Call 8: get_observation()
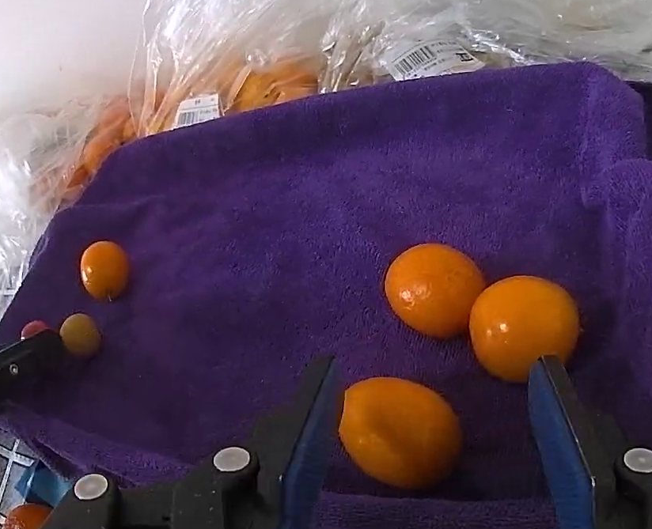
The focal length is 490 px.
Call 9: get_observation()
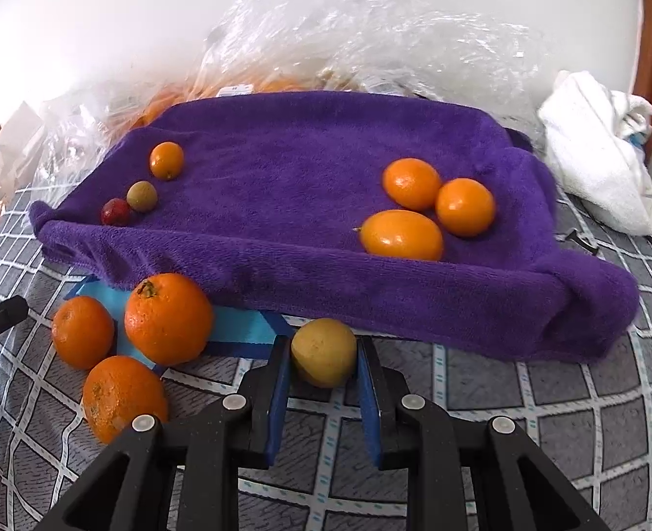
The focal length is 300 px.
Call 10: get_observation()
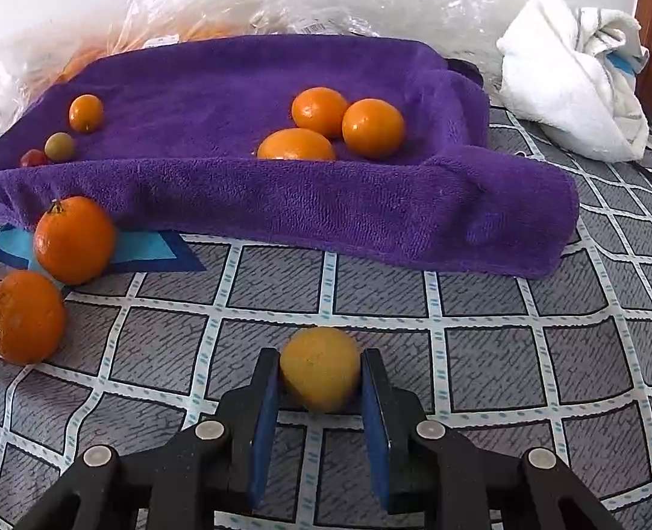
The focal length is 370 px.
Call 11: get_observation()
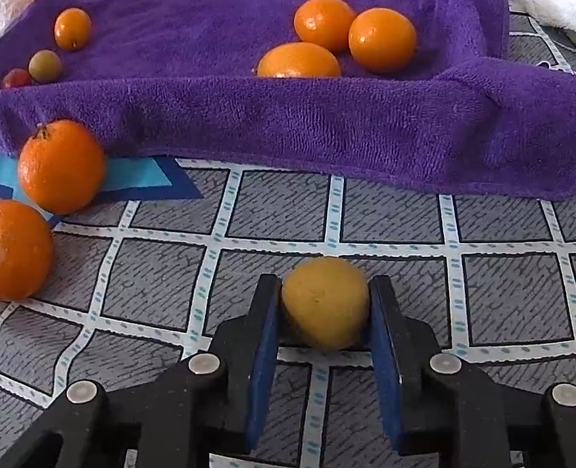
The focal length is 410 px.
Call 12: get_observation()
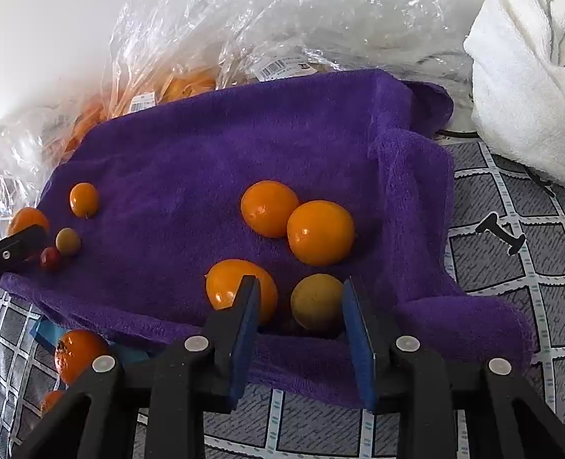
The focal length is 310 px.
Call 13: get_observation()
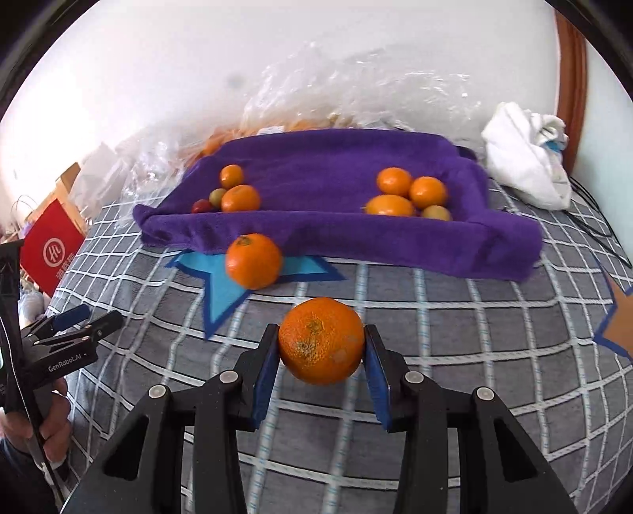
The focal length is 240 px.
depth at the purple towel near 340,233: 17.6 cm
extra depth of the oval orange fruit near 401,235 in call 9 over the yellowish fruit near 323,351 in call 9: 2.7 cm
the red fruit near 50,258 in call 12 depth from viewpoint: 21.8 cm
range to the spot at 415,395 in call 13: 6.7 cm
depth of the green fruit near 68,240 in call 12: 22.4 cm
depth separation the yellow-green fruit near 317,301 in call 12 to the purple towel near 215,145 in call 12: 13.0 cm
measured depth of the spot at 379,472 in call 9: 9.2 cm
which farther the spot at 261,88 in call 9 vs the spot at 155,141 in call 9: the spot at 261,88 in call 9
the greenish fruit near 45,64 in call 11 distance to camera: 22.0 cm
